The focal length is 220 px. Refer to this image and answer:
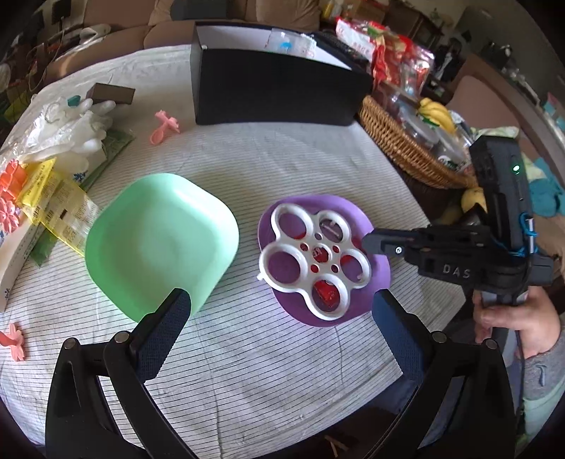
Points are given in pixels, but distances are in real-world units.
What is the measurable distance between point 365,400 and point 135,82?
0.629 m

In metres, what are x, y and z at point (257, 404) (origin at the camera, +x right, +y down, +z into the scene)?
(-0.019, 0.142, 0.132)

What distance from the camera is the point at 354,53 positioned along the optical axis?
0.359m

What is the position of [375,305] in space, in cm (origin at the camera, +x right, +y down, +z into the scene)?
(5.0, 4.1, 10.1)

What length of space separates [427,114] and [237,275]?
1.851 feet

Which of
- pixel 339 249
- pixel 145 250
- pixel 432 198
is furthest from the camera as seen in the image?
pixel 432 198

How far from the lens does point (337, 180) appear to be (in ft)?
0.931

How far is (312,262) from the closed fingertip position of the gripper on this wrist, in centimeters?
6.1

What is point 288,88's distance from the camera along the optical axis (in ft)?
0.863

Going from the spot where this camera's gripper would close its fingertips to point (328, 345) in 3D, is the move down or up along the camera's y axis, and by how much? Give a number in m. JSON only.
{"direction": "down", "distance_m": 0.072}

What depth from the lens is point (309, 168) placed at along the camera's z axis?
281 mm

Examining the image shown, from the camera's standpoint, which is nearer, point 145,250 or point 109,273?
point 109,273

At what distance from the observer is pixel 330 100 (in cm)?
30.6

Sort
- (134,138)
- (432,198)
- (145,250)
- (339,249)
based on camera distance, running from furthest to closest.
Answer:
(432,198) → (134,138) → (339,249) → (145,250)

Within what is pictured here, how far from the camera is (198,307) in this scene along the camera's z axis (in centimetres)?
14.8

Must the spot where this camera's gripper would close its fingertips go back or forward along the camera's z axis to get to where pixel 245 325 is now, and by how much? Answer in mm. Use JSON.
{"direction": "forward", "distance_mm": 36}

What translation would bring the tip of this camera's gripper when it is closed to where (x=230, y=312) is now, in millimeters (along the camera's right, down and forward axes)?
(-42, 36, 38)

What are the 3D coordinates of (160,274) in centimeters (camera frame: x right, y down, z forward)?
(-10.5, 4.1, 16.6)

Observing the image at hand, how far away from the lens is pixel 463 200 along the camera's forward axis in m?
0.368

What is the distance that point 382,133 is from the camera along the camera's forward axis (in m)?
0.331

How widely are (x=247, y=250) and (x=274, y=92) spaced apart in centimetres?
22.1

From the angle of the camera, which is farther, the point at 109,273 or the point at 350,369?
the point at 350,369

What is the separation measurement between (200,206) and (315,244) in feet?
0.375

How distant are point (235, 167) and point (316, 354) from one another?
218mm

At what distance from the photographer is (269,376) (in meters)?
0.148

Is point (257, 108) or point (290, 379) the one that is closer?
point (290, 379)

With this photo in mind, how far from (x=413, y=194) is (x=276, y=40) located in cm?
50.6
